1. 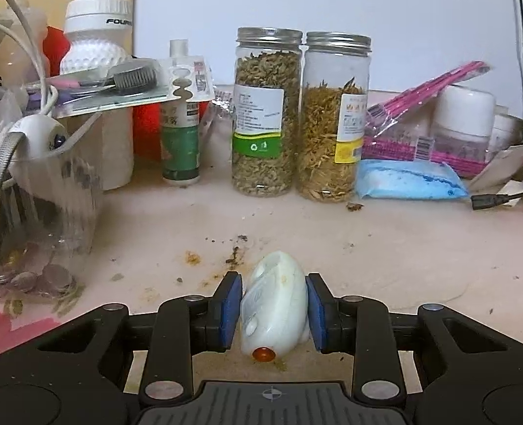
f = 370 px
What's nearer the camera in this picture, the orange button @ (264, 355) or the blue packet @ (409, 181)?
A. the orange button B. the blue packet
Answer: A
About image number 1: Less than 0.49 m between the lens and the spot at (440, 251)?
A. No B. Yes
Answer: B
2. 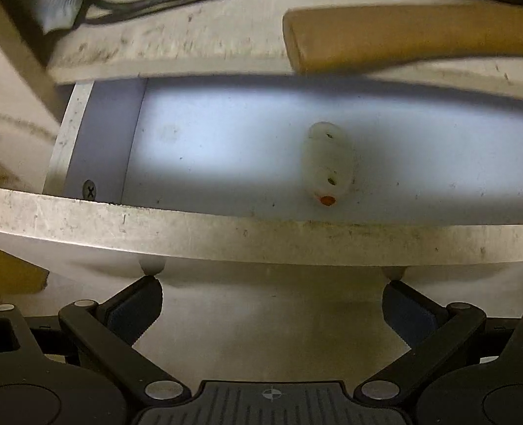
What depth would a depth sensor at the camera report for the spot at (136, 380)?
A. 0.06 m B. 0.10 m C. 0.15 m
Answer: A
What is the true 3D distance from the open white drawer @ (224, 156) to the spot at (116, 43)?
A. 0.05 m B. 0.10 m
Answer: B
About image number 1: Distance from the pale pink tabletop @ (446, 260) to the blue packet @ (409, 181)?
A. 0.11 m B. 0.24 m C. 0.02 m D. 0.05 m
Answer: A
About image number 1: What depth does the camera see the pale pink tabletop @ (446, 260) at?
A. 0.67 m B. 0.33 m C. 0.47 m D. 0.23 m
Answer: D
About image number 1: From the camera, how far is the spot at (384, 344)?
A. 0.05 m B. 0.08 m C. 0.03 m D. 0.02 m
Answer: B
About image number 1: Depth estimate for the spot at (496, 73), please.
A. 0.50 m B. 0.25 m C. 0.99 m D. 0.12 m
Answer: A
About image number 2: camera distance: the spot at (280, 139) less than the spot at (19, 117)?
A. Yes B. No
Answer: B
